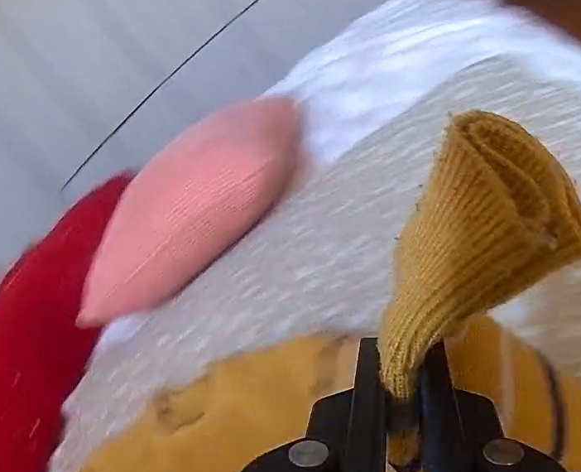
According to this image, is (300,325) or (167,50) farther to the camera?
(167,50)

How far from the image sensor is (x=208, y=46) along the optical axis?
2.377m

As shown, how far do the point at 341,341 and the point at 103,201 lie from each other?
4.004 feet

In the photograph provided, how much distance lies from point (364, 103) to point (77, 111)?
7.111 feet

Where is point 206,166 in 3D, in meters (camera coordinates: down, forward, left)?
(-0.097, 0.715, 0.121)

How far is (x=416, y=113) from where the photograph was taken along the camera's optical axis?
0.651 metres

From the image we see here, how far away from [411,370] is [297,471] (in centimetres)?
3.4

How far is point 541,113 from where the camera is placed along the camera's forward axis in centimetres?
45.3

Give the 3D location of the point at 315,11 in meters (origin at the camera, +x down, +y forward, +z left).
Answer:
(-1.087, 2.322, -0.091)

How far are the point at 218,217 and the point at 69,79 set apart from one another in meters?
2.169

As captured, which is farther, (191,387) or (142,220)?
(142,220)

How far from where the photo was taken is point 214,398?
0.472 metres

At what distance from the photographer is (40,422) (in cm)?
79.6

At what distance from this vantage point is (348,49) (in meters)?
1.199

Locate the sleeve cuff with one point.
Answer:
[484,211]

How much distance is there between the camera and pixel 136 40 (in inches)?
93.83

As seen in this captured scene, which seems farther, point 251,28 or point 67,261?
point 251,28

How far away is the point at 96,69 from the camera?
243.4cm
